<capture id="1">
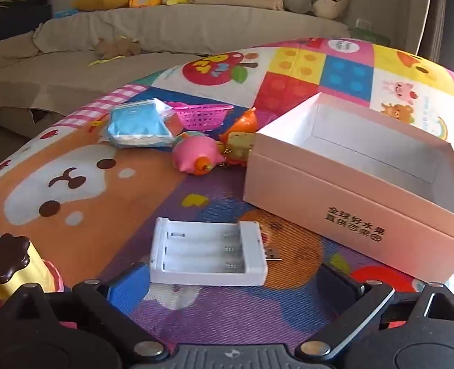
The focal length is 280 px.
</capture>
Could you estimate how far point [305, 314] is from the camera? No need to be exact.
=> It's about 6 inches away.
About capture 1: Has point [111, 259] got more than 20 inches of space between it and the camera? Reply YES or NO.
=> NO
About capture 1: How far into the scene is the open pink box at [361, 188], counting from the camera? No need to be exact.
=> 7 inches or so.
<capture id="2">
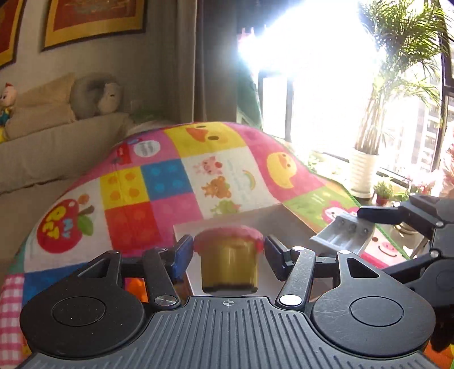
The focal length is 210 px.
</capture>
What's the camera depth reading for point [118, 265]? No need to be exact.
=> Approximately 3 inches.
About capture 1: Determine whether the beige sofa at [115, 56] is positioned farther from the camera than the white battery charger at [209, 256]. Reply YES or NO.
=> YES
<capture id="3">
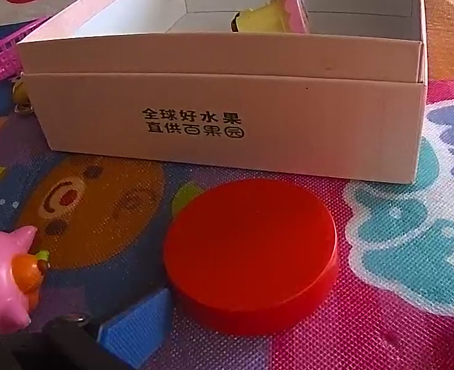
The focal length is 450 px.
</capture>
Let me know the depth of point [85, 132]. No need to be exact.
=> Somewhere near 9 inches.
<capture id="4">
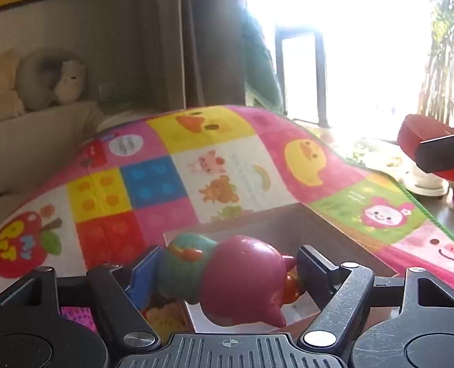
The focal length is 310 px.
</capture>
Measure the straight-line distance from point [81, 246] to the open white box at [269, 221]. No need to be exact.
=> It comes to 11 inches.
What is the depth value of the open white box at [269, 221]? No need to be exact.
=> About 16 inches from the camera.
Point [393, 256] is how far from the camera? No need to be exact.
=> Looks like 15 inches.
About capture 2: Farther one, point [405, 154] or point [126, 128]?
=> Point [405, 154], by depth.
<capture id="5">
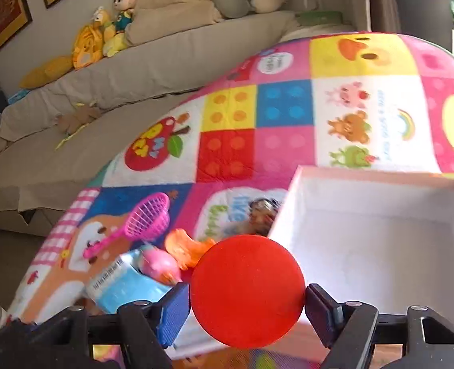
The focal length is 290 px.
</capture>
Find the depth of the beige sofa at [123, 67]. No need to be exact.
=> Its depth is about 52 inches.
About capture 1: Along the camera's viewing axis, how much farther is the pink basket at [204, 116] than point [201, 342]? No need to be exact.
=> 8 inches behind.
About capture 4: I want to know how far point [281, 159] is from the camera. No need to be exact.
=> The camera is 25 inches from point [281, 159].
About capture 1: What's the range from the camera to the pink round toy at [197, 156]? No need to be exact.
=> About 10 inches.
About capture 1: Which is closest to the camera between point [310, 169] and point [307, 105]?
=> Point [310, 169] sits closer.
